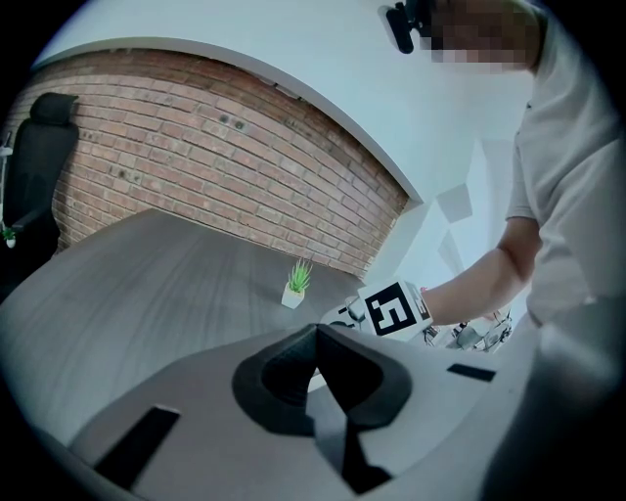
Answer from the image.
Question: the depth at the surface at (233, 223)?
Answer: 611 millimeters.

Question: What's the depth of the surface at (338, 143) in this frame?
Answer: 625 millimeters.

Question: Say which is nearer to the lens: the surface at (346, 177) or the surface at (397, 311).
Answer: The surface at (397, 311).

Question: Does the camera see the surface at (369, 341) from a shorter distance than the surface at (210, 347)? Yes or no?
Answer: Yes.

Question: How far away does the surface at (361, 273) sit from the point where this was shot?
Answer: 1042 millimeters.

